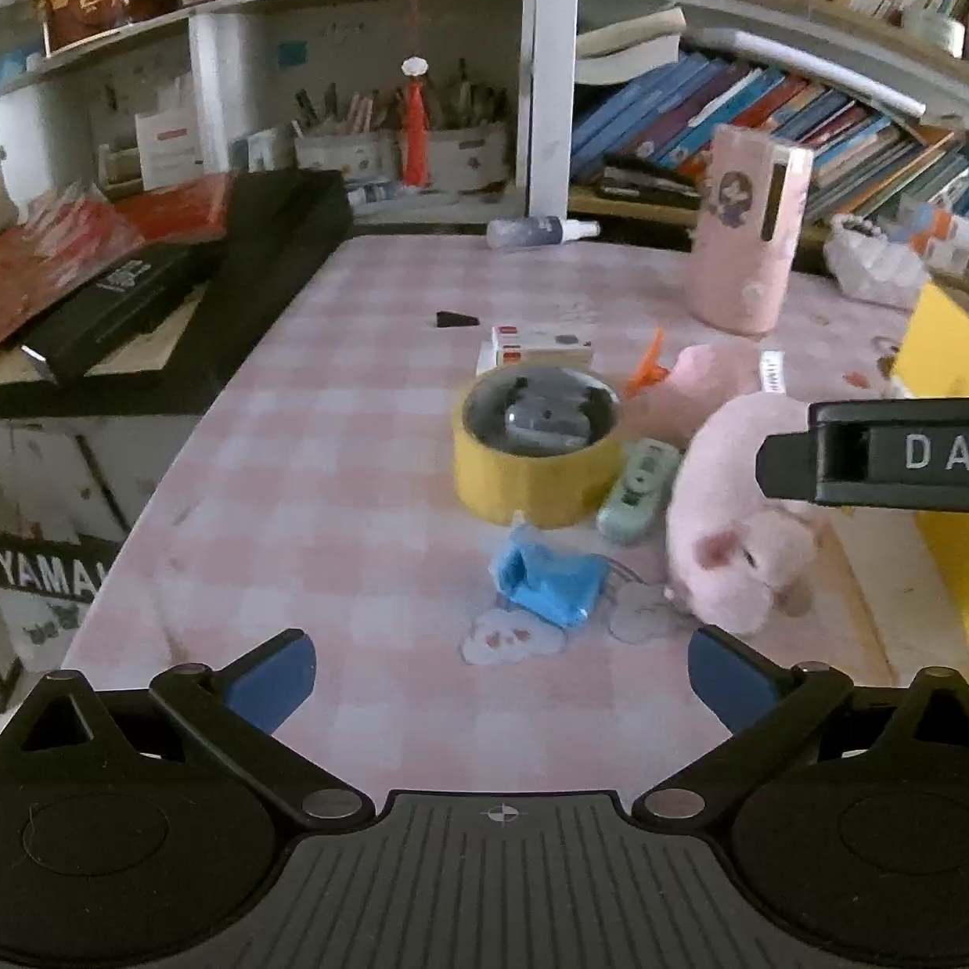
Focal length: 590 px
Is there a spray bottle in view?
Yes.
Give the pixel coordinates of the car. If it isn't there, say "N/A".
N/A
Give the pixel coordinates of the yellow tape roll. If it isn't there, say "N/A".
(534, 446)
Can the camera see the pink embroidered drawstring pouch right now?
No.
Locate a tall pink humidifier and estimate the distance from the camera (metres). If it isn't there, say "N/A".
(750, 233), 0.384 meters
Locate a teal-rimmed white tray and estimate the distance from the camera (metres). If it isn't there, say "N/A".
N/A
